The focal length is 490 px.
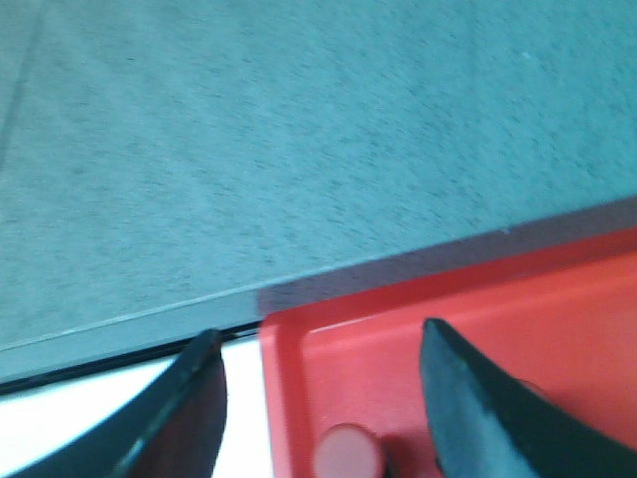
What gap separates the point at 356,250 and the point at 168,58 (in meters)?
0.276

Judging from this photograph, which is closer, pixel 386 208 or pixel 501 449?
pixel 501 449

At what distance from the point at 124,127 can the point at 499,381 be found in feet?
1.304

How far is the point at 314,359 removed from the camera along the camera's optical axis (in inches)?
14.61

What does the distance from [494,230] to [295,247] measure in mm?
119

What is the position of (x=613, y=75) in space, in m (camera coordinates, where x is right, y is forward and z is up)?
(0.189, 0.317, 0.105)

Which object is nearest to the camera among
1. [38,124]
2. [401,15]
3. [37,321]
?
[37,321]

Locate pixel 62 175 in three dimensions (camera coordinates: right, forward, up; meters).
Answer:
(-0.207, 0.401, 0.051)

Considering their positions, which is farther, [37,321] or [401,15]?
[401,15]

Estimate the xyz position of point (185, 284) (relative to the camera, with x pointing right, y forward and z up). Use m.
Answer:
(-0.086, 0.319, -0.029)

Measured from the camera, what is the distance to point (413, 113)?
342 millimetres

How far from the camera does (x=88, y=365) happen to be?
0.413 meters

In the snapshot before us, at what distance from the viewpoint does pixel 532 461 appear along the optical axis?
2.49 inches

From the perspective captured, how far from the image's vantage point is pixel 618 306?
0.332 meters

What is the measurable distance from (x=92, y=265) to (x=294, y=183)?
0.152 meters

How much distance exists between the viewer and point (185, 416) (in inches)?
3.42

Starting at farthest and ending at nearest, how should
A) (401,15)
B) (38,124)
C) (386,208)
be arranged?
(38,124) → (401,15) → (386,208)

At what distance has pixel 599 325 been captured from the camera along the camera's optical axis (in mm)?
330

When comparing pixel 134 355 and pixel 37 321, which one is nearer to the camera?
pixel 37 321

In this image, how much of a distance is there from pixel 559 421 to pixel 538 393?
0.887 feet

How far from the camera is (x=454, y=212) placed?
11.65 inches

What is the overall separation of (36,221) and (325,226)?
0.230 meters

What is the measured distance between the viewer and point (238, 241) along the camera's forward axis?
326 millimetres
